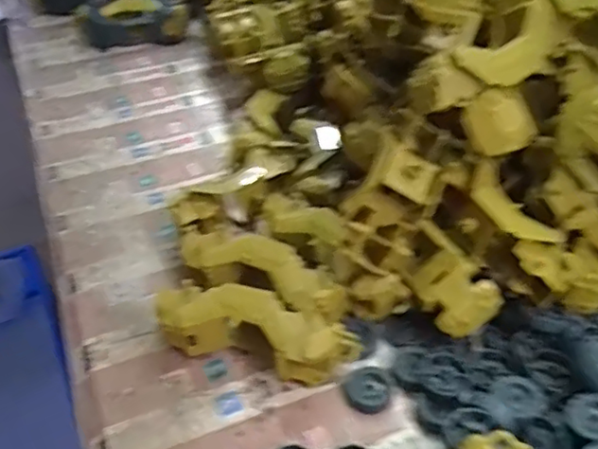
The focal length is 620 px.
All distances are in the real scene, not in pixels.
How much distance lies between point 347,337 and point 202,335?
130 mm

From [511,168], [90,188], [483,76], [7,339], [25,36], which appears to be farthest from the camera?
[7,339]

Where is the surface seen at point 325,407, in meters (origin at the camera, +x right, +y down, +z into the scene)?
(0.021, 0.151, 0.513)

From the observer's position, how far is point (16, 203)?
1956 millimetres

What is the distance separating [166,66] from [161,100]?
10.0cm

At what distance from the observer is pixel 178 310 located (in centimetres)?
52.6

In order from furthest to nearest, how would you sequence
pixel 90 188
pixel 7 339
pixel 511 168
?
1. pixel 7 339
2. pixel 90 188
3. pixel 511 168

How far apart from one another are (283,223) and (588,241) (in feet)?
0.908

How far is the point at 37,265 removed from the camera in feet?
4.962

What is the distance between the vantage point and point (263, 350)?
0.555m

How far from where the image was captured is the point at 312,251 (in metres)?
0.616

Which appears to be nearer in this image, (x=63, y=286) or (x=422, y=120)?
(x=422, y=120)

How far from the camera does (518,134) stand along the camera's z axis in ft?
1.723

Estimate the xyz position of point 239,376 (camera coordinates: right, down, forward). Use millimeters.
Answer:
(-51, 132, 541)

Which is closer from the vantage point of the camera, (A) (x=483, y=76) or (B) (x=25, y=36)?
(A) (x=483, y=76)

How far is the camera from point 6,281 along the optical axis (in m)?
1.501

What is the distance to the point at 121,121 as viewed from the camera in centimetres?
86.5

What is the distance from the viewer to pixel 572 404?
464 mm

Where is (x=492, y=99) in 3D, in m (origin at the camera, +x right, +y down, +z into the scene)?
(0.161, -0.104, 0.521)

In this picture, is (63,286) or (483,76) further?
(63,286)

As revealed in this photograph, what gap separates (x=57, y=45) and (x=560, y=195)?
85.1 centimetres

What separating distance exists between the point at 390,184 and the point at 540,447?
0.231 metres

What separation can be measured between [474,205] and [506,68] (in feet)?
0.385
